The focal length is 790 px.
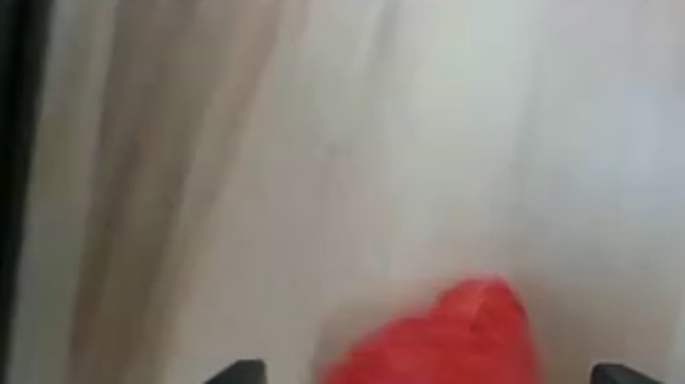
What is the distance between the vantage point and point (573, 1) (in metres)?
0.111

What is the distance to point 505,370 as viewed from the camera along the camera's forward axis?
0.098 meters

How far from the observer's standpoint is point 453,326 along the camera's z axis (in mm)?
102

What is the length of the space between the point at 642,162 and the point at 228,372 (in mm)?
64

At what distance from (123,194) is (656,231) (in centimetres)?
7.6

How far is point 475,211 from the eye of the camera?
0.112 meters

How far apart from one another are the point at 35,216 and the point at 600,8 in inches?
3.34

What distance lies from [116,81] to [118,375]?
0.042 meters

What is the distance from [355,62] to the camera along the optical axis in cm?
11.2

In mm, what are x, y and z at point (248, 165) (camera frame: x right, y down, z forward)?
(-13, -4, 113)

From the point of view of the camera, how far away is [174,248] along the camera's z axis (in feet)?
0.374

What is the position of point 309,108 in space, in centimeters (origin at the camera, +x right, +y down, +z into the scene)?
(-0.5, -1.1, 11.3)

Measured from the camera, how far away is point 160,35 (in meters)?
0.113

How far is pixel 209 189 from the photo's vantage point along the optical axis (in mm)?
114

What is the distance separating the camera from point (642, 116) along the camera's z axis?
0.111m

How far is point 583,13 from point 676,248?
0.036m

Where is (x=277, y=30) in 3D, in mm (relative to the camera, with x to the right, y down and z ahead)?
(-9, -22, 112)

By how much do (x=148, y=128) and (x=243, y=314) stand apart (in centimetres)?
3.0
